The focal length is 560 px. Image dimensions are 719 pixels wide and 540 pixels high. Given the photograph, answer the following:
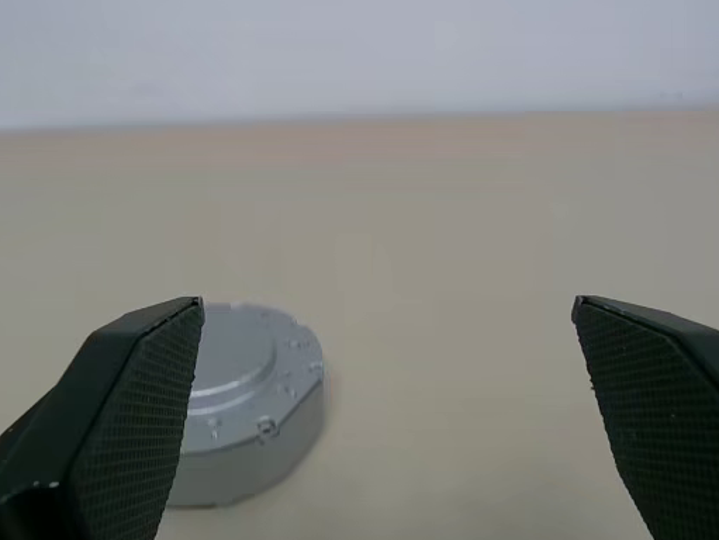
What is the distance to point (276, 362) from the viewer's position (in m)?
0.210

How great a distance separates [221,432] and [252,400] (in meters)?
0.017

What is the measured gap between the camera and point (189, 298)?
0.099 m

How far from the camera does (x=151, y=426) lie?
7.4 centimetres

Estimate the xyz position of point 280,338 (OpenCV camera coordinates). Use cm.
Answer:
(-3.2, 2.8, 22.2)

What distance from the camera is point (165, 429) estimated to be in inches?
3.15

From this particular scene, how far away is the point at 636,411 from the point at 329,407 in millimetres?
147

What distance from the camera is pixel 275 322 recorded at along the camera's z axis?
0.751ft

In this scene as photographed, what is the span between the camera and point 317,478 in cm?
18.5

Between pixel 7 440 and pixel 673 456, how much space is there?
0.267 ft

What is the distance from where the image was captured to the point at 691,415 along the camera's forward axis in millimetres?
70

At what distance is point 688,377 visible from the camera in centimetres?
7.1

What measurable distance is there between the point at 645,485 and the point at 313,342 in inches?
6.05

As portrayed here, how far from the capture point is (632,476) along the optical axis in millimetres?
84

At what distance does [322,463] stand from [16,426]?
144mm

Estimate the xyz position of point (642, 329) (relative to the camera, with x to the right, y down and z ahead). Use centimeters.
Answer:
(4.1, 0.9, 8.1)

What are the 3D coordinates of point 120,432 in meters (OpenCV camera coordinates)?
(-0.028, 0.019, 0.064)
